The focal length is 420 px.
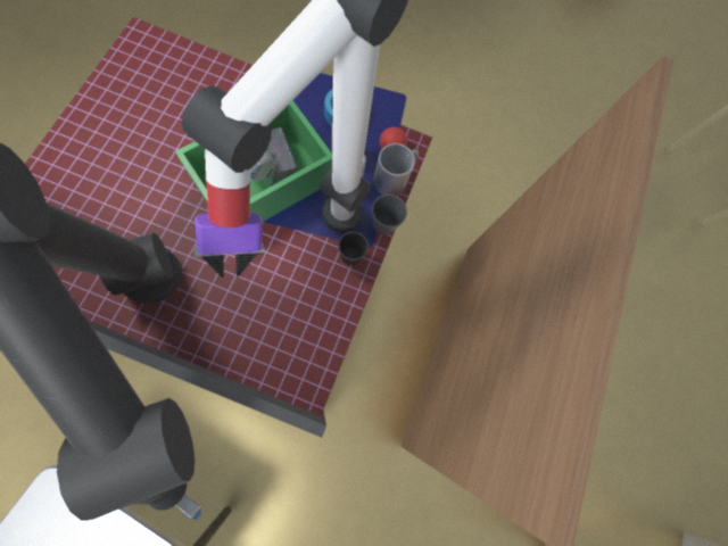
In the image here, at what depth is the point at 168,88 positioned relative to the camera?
1.139 metres

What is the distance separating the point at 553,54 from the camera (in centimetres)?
209.9

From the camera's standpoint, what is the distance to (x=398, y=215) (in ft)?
3.478

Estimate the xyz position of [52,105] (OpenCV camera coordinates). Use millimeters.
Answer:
(-1297, -699, 1759)

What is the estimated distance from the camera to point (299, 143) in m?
1.128

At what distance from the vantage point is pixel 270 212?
3.412 feet

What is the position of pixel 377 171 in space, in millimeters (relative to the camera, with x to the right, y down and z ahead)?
(33, -255, 1056)

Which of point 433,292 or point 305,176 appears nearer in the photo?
point 305,176

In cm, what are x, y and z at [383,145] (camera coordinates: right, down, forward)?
(5.2, -33.4, 110.2)

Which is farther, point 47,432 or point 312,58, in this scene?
point 47,432

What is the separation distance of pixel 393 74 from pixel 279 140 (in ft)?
3.808

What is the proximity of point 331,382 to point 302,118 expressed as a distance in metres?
0.629

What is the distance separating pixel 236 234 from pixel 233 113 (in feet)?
0.603

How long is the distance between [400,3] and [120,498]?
25.34 inches

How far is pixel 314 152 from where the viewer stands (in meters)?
1.068

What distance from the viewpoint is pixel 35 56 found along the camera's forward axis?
1.814 meters

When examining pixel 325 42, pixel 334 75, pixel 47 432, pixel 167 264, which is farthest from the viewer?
pixel 47 432

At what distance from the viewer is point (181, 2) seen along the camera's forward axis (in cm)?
196.4

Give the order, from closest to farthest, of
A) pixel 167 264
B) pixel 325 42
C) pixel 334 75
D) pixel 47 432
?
pixel 325 42
pixel 334 75
pixel 167 264
pixel 47 432

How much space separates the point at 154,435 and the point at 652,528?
5.971ft

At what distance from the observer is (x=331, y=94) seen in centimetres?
112.7

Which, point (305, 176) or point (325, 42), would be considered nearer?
point (325, 42)

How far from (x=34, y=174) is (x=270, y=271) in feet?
2.057
